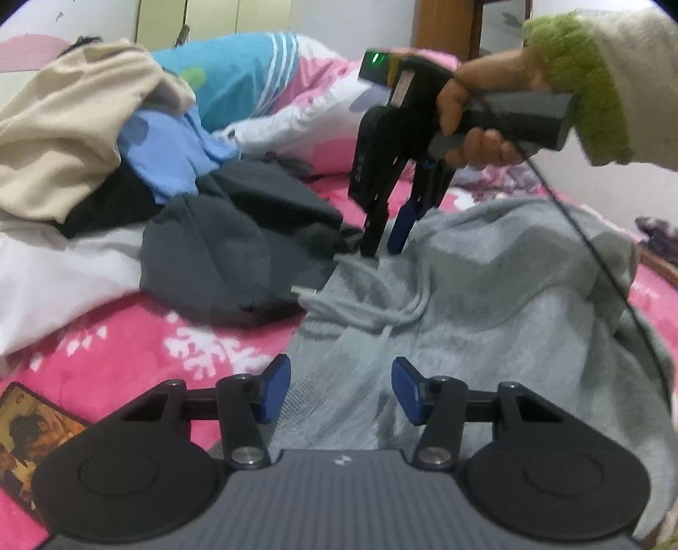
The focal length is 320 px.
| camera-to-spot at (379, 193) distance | 9.8 inches |
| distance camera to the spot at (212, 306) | 8.2 inches |
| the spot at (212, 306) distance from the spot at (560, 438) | 8.2 inches |
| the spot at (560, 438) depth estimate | 2.2 inches |
